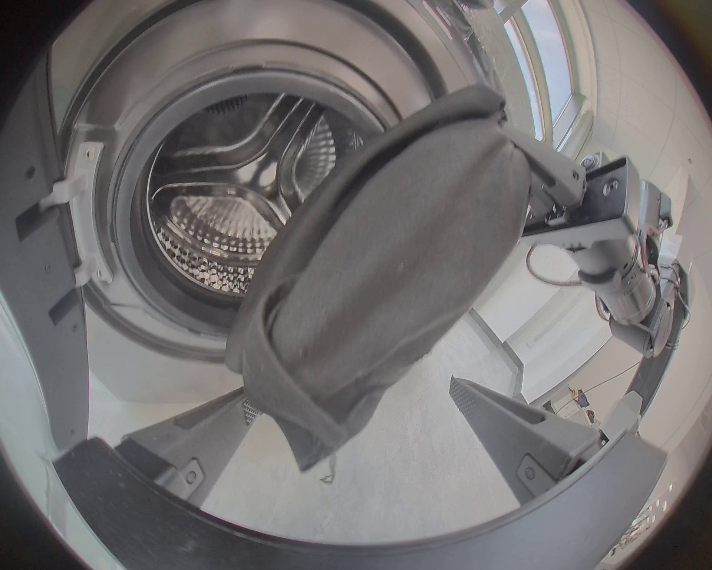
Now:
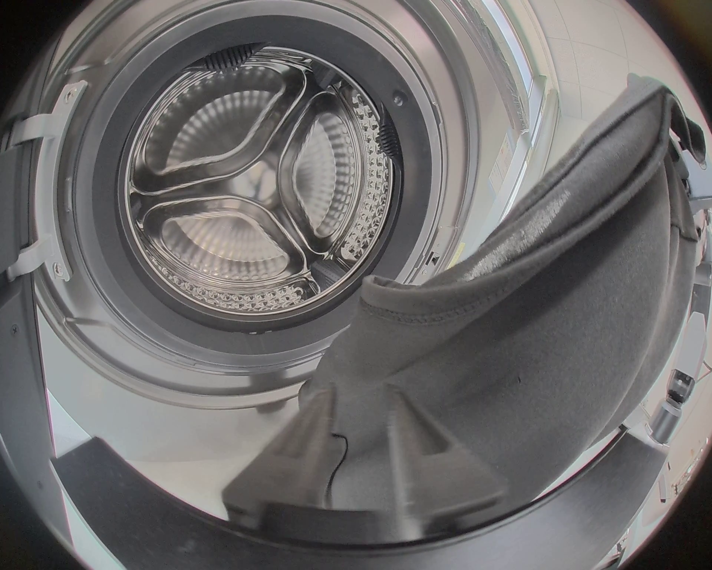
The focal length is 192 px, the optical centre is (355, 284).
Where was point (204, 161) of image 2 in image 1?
[213, 150]
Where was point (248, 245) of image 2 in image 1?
[247, 225]
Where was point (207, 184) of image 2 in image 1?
[215, 171]
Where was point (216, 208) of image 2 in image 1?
[221, 193]
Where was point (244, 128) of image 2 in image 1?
[251, 122]
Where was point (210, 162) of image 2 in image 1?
[219, 151]
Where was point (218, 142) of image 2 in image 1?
[227, 133]
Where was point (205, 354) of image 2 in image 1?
[207, 325]
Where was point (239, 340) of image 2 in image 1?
[232, 315]
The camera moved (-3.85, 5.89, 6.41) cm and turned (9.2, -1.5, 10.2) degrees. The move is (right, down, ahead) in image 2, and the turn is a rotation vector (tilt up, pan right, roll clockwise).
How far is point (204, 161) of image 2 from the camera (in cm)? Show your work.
Match in image 1: (213, 150)
Lens distortion: too large to triangulate
Estimated depth ≈ 25.2 cm
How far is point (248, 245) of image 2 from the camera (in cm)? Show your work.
Match in image 1: (247, 225)
Lens distortion: too large to triangulate
Estimated depth ≈ 39.1 cm
